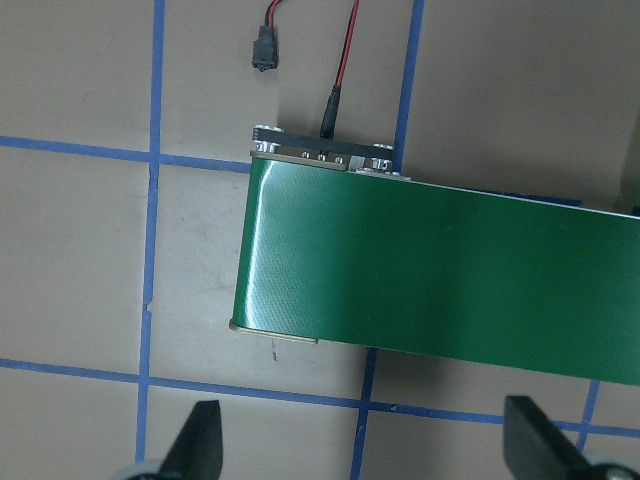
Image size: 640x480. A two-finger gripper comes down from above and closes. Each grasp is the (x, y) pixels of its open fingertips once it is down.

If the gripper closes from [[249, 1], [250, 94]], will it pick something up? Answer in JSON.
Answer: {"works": false, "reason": "slips"}

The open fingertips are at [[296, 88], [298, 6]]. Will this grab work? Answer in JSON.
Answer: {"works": false, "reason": "misses"}

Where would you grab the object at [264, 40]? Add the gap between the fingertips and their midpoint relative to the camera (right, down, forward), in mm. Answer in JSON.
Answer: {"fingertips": [[244, 48], [288, 48]], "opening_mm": 42, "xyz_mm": [-53, -183, 440]}

